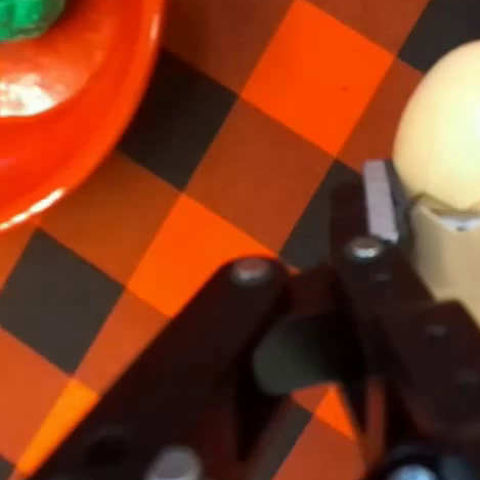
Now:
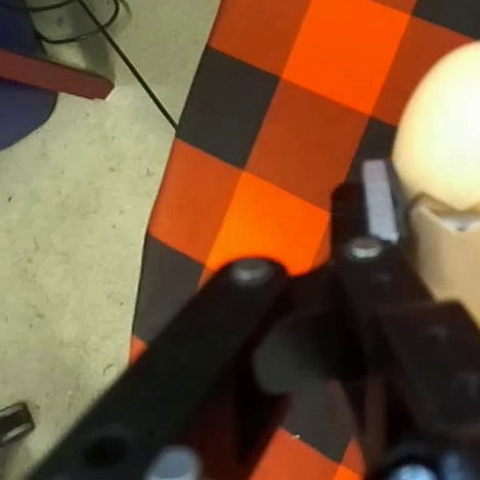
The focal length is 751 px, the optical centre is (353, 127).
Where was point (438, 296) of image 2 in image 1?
moved
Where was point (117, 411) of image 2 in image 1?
on the gripper
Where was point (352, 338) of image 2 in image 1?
on the gripper
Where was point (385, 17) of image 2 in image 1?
out of view
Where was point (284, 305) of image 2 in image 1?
on the gripper
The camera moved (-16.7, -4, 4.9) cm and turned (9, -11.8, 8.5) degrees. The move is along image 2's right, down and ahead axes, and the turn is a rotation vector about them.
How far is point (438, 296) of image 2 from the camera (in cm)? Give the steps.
Same point in image 1: it moved, so can't triangulate
Depth by eye ≈ 15.2 cm
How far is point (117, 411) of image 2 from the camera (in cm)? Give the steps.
Same point in image 1: it moves with the camera, so can't triangulate
Depth by eye ≈ 9.0 cm
